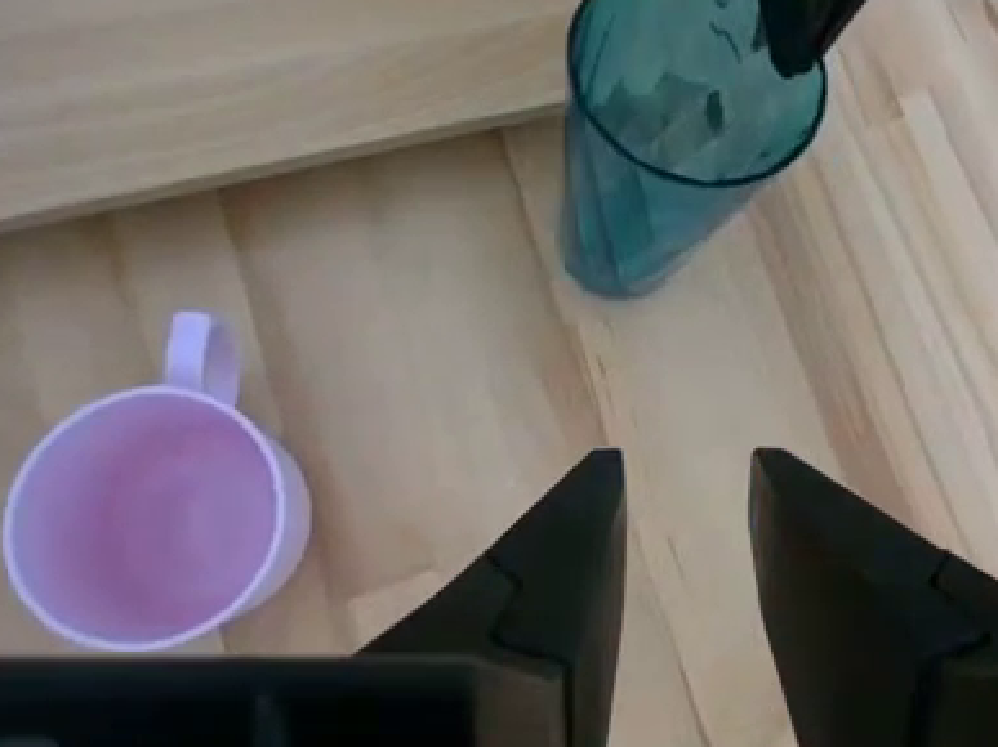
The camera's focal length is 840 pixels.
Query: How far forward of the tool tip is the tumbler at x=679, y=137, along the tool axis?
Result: 25.9 cm or so.
